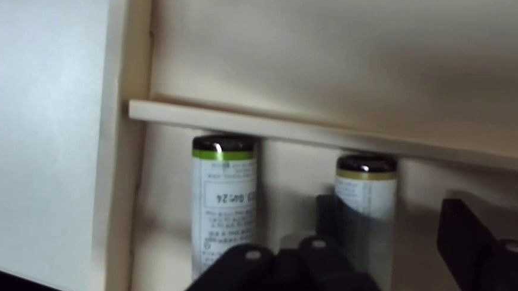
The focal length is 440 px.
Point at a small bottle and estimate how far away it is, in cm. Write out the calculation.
Position in the image: (223, 217)
Edge pixels: (192, 207), (256, 207)
Apparent span = 256 - 192 = 64 px
Physical span ≈ 2.3 cm
Depth = focal length * physical span / apparent span = 440 * 2.3 / 64 = 15.8 cm
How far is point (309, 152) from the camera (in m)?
0.181
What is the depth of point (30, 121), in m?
0.172
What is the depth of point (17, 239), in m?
0.180
